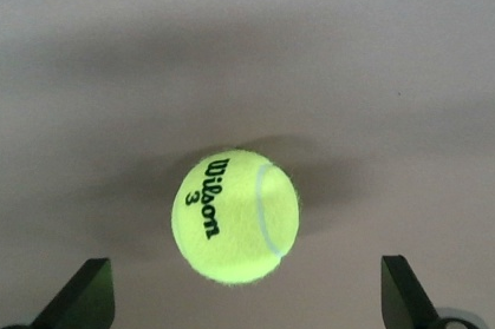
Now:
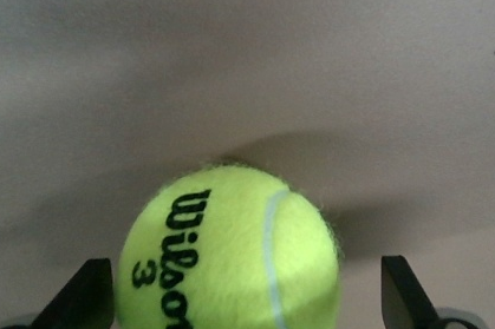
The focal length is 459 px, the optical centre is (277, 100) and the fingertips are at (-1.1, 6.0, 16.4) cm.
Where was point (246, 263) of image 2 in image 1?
[246, 193]
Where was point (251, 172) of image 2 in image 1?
[252, 153]
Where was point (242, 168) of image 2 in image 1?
[247, 151]
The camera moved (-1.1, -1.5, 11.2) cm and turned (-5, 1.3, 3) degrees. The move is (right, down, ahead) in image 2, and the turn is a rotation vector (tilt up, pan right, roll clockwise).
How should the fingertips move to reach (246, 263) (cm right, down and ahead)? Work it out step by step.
In image 1: (246, 193)
Lens distortion: small
With the camera's turn undone = (246, 193) rotated by (5, -1.3, -3) degrees = (240, 154)
Shift in y = 154 − 263 = -109 px
Pixels from centre = 154 − 100 = 54 px
Depth = (focal length × move down − pixels from centre × move ahead) ÷ shift = (459 × (-1.5) − 54 × 11.2) ÷ (-109) = (-688.5 − 604.8) ÷ (-109) = -1293.3 ÷ (-109) = 11.9 cm
Right of the camera = (x − centre x) × depth ÷ focal length = (246 − 277) × 11.9 ÷ 459 = -0.8 cm
Down from the camera = (y − centre y) × depth ÷ focal length = (263 − 100) × 11.9 ÷ 459 = 4.2 cm
From the fingertips = (right, down, depth) − fingertips = (-0.8, 4.2, 11.9) − (-1.1, 6.0, 16.4) = (0.3, -1.8, -4.5) cm
Would the fingertips close on that exact spot? no
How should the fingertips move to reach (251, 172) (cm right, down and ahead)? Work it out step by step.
In image 1: (252, 153)
Lens distortion: small
With the camera's turn undone = (252, 153) rotated by (5, -1.3, -3) degrees = (243, 114)
Shift in y = 114 − 172 = -58 px
Pixels from centre = 114 − 100 = 14 px
Depth = (focal length × move down − pixels from centre × move ahead) ÷ shift = (459 × (-1.5) − 14 × 11.2) ÷ (-58) = (-688.5 − 156.8) ÷ (-58) = -845.3 ÷ (-58) = 14.6 cm
Right of the camera = (x − centre x) × depth ÷ focal length = (251 − 277) × 14.6 ÷ 459 = -0.8 cm
Down from the camera = (y − centre y) × depth ÷ focal length = (172 − 100) × 14.6 ÷ 459 = 2.3 cm
From the fingertips = (right, down, depth) − fingertips = (-0.8, 2.3, 14.6) − (-1.1, 6.0, 16.4) = (0.3, -3.7, -1.8) cm
Would the fingertips close on that exact spot? no
